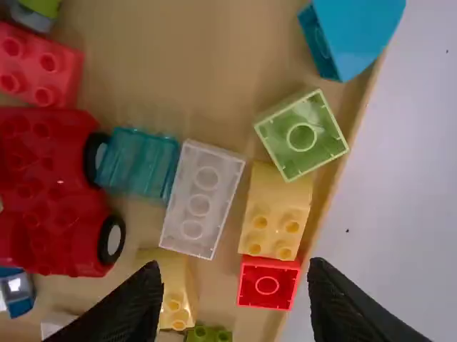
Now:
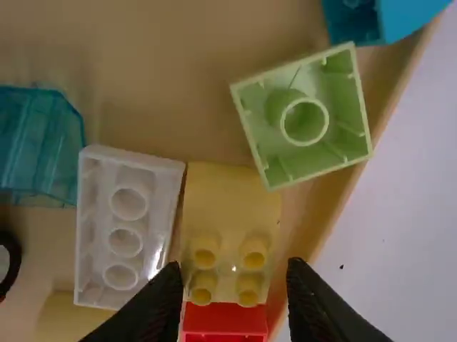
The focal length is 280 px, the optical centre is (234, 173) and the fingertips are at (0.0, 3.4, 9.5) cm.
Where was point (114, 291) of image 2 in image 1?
[185, 240]
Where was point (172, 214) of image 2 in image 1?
[235, 188]
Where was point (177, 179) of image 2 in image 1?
[240, 166]
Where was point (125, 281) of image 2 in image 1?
[194, 233]
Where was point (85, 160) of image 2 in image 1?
[184, 148]
